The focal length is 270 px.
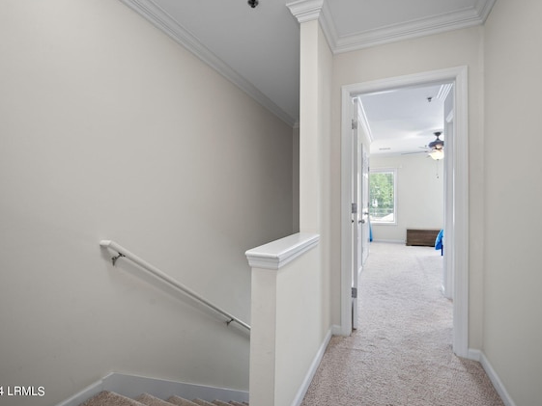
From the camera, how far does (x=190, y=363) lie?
91.3 inches

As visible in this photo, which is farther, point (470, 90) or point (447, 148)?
point (447, 148)

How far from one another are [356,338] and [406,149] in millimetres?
6297

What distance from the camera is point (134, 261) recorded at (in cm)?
181

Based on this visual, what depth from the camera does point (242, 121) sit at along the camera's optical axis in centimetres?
318

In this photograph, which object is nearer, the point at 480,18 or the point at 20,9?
the point at 20,9

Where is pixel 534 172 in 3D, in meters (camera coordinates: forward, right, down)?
(1.18, 1.17, -0.14)

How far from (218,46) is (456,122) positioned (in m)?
2.02

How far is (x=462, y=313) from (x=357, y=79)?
192 cm

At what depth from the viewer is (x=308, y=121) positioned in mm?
1816

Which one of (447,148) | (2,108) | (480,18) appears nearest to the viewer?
(2,108)

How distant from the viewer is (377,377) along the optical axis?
66.5 inches

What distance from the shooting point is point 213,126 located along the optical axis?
2.67 m

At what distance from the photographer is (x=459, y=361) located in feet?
6.03

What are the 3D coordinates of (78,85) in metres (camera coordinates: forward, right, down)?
(1.54, -1.06, -0.65)

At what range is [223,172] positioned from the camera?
2830mm

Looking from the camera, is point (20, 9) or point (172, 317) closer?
point (20, 9)

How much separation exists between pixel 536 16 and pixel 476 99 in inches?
29.3

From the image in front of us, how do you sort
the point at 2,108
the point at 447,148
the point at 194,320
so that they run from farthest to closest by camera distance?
1. the point at 447,148
2. the point at 194,320
3. the point at 2,108

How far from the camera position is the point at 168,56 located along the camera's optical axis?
214cm

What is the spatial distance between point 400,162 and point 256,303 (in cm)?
783

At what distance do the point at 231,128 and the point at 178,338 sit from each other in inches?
81.1

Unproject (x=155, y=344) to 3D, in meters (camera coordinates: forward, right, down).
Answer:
(1.99, -0.84, 1.03)
